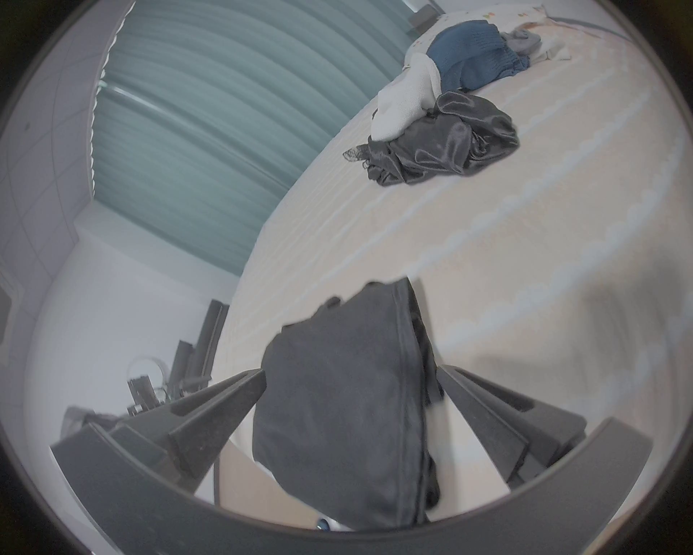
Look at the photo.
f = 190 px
Operator: Let me know whether the spot at <368, 187> is farther from the camera than 30 in. (yes/no)
Robot: No.
Operator: Let me know whether the spot at <278, 403> is farther from the camera than 20 in. (yes/no)
Robot: No.
Operator: Let me know whether the spot at <183, 288> is farther from the camera than 35 in. (yes/no)
Robot: Yes.
Operator: Let me know whether the spot at <484, 330> is farther from the camera than 6 in. (yes/no)
Robot: No.
